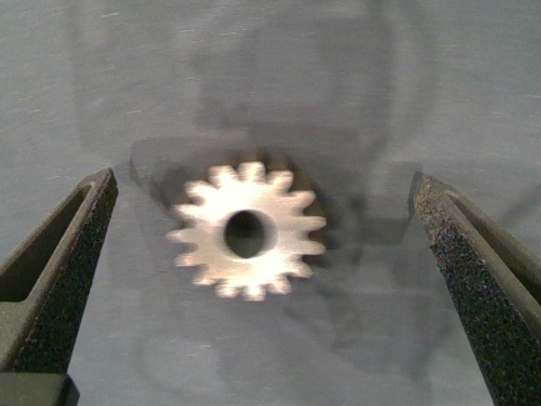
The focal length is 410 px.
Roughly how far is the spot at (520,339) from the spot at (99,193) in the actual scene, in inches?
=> Around 4.1 in
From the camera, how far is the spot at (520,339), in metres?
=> Around 0.082 m
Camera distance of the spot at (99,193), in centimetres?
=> Around 10.9 cm
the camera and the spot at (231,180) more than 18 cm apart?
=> No
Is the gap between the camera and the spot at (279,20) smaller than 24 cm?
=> Yes
